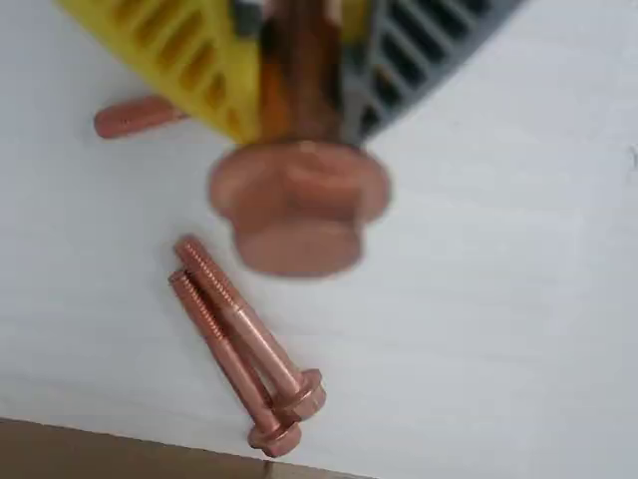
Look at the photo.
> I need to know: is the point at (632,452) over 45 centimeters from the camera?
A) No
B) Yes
A
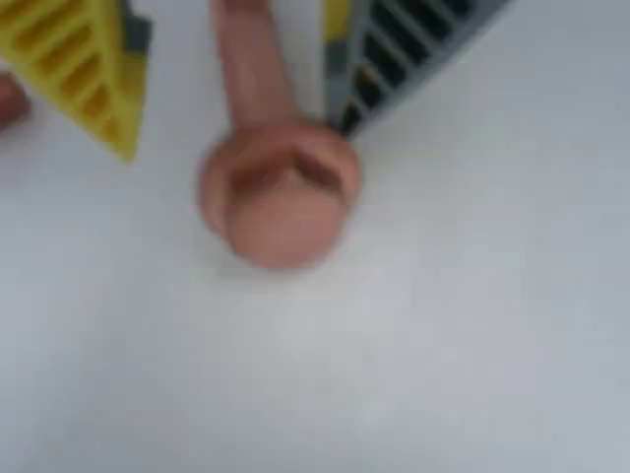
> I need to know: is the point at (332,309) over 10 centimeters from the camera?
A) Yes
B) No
A
